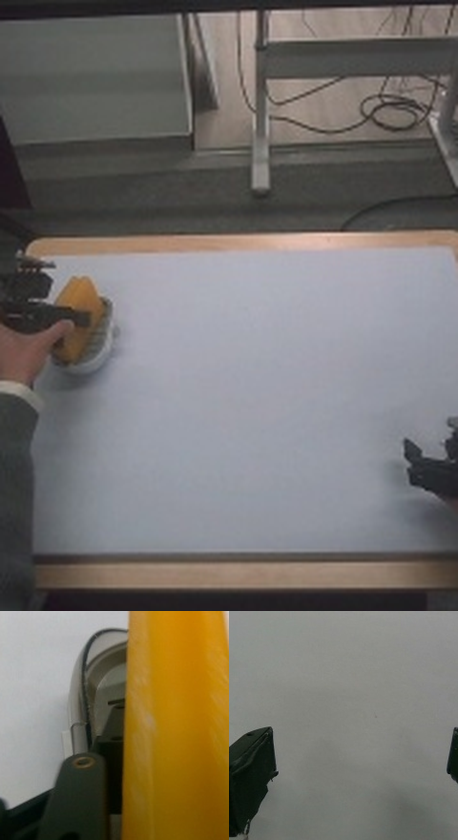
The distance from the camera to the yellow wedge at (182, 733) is 3 in.
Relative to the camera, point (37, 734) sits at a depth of 7 in.
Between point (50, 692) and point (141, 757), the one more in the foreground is point (141, 757).
